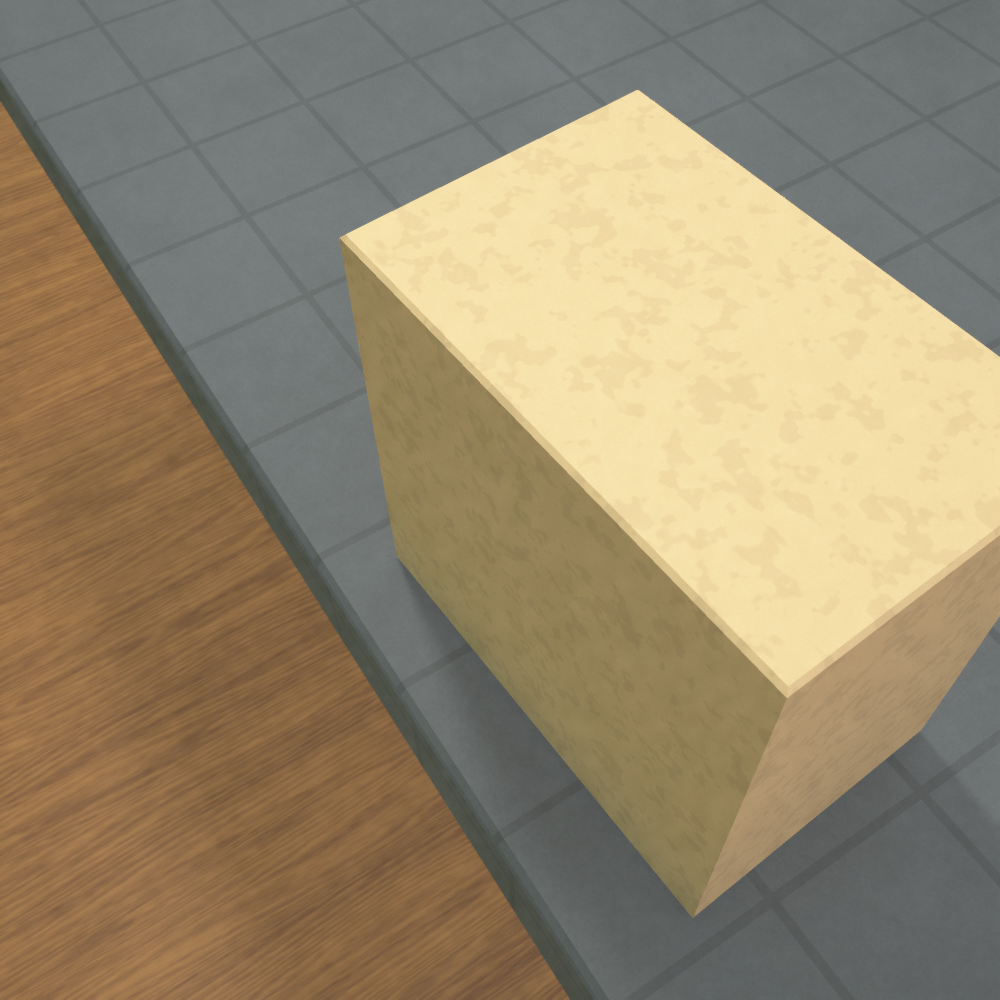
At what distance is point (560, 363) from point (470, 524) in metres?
0.05

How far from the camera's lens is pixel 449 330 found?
16.7cm

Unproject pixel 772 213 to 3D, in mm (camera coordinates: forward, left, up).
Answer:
(180, -43, 45)

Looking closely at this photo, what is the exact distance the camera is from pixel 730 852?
18.6 cm

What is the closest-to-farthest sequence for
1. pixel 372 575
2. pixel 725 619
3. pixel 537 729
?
pixel 725 619
pixel 537 729
pixel 372 575

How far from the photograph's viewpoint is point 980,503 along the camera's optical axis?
0.15 metres

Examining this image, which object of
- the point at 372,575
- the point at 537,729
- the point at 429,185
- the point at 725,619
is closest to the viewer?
the point at 725,619

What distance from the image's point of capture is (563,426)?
6.17 inches

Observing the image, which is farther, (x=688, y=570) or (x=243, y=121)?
(x=243, y=121)

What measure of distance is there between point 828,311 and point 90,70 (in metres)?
0.29

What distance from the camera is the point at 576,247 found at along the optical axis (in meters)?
0.18

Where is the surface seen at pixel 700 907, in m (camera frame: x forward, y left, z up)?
(0.208, -0.037, -0.074)

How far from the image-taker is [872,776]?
0.23m

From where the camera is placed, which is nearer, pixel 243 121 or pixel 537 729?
pixel 537 729

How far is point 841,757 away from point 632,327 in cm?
8.1

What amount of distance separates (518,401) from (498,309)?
0.02 m

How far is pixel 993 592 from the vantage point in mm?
173

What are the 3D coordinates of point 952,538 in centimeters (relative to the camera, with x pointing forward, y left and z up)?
(14.5, -5.8, -0.5)

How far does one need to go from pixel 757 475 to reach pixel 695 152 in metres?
0.07

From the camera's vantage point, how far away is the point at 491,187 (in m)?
0.19

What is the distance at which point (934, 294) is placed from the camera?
302mm

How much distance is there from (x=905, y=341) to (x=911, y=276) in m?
0.16

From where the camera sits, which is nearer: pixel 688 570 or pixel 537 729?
pixel 688 570
